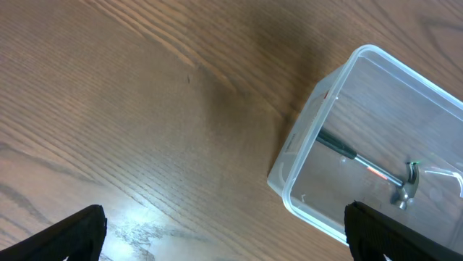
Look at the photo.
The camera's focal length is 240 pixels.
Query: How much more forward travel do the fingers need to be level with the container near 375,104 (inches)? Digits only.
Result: 10.0
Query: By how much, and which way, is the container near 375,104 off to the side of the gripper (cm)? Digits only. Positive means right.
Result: 20.7
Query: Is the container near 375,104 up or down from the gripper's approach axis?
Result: down
